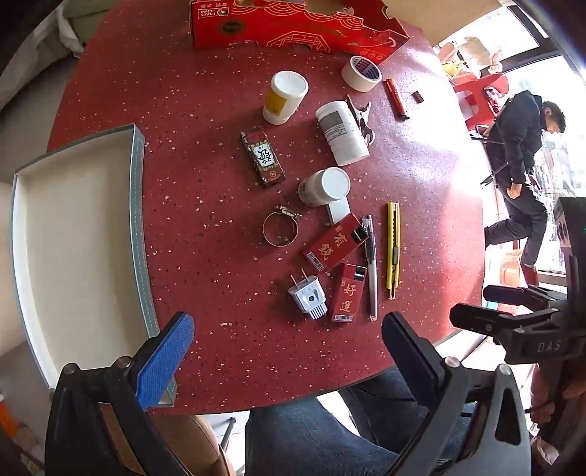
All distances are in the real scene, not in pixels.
Measure the straight-line distance from pixel (217, 67) to pixel (316, 223). Round it. It comes to 19 cm.
How far is pixel (274, 140) located from pixel (186, 104)? Round it. About 9 cm apart.
Which has the lower depth value, pixel (97, 235) or pixel (466, 142)? Closer: pixel (97, 235)
What's the distance to pixel (316, 223) from the camera position? Round it. The depth is 20 cm.
is pixel (186, 104) further away than 10 cm from cam
Answer yes or no. yes
i need the depth for pixel (274, 140)
Round it. The camera is 18 cm from pixel (274, 140).
Pixel (407, 111) vs pixel (217, 67): how much deeper into the scene is the first? Round it. By about 6 cm.
